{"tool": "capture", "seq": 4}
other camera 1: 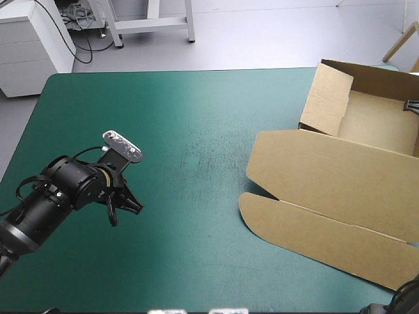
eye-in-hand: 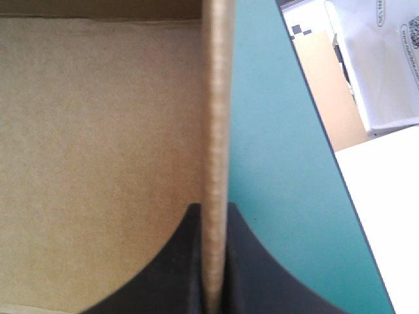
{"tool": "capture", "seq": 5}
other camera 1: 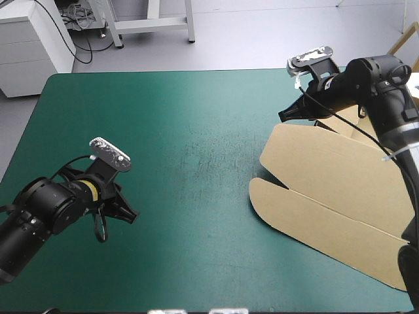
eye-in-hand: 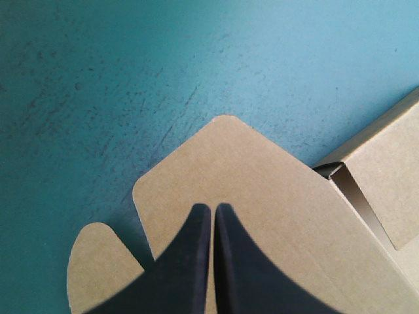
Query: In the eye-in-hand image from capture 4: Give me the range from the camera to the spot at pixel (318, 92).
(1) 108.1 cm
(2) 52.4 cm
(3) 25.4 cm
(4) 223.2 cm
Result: 2
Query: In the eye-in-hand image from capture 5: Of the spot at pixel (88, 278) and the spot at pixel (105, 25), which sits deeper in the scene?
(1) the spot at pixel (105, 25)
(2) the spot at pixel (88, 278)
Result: 1
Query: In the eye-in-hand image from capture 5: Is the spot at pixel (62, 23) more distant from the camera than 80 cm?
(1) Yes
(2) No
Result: 2
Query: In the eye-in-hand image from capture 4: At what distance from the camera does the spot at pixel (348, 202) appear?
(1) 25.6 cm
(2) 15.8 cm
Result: 1
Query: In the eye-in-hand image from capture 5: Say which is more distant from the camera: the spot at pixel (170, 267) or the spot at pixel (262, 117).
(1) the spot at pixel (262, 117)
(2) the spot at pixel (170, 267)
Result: 1
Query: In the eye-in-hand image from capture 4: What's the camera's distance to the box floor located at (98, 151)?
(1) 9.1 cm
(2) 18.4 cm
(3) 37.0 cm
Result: 2
